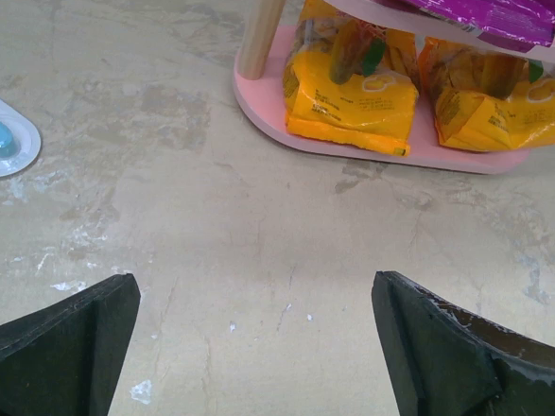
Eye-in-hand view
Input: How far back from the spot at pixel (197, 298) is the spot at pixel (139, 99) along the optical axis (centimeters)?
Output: 7.8
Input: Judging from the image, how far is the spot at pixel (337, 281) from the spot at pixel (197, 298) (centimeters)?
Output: 13.3
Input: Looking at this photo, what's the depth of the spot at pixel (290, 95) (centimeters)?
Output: 40.9
